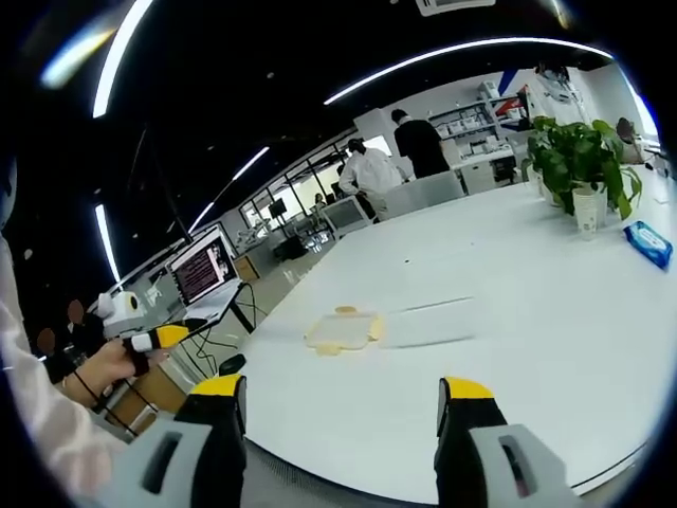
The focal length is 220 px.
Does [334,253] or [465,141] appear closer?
[334,253]

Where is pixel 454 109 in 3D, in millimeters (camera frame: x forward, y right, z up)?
(3597, 2646, 3729)

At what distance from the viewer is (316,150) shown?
5.283 meters

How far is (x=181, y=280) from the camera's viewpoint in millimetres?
803

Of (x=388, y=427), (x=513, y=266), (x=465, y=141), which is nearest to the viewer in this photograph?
(x=388, y=427)

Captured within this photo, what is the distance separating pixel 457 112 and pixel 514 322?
562.2cm

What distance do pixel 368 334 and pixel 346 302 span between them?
0.610 feet

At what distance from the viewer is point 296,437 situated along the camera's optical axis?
0.915 ft

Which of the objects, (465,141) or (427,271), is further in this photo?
(465,141)

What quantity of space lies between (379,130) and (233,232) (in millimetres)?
4554

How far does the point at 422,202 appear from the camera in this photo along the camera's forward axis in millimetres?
1134

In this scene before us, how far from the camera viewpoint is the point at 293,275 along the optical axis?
375.2cm

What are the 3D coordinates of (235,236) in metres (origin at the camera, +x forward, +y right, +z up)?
(5.344, -2.727, 0.914)

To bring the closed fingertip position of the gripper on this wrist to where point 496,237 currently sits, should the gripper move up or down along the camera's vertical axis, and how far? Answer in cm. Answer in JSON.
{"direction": "up", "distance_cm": 15.2}

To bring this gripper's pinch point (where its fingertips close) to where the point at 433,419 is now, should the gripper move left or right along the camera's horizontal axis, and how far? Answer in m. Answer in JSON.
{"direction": "right", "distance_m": 0.108}

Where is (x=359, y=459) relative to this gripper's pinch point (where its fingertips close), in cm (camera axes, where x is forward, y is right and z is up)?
(8.2, 1.4, -18.8)

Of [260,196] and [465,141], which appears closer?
[465,141]

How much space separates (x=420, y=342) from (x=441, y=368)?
76 mm

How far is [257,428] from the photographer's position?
1.051 ft

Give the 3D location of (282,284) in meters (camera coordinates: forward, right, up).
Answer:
(3.598, -0.932, -0.212)

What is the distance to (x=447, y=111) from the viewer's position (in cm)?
370.4

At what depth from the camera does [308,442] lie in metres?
0.262

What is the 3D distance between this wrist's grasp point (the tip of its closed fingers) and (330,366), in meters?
0.311

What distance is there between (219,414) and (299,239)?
4.901 metres

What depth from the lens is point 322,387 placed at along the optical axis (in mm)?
365

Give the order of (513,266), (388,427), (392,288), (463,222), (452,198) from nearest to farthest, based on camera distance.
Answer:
(388,427)
(513,266)
(392,288)
(463,222)
(452,198)

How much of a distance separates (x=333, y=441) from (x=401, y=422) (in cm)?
10.1
